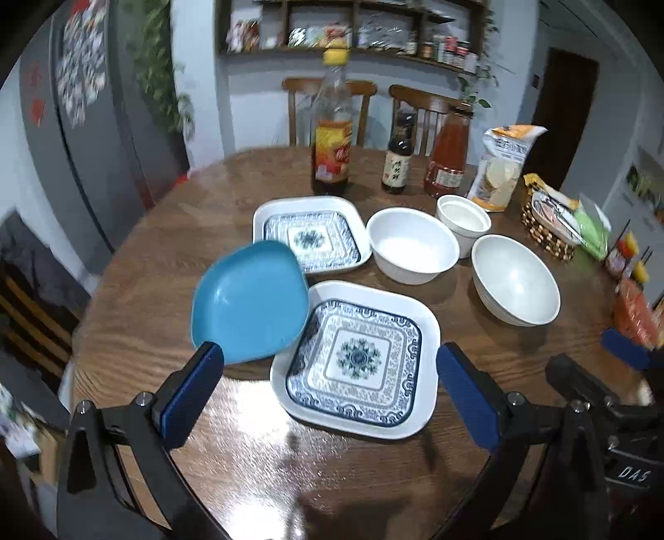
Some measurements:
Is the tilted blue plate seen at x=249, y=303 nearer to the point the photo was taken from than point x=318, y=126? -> Yes.
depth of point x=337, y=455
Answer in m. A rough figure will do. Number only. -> 0.17
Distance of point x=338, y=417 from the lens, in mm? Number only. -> 196
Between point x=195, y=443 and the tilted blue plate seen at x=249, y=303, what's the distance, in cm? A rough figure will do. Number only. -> 16
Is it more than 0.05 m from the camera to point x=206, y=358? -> Yes.
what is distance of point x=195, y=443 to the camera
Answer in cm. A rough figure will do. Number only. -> 16
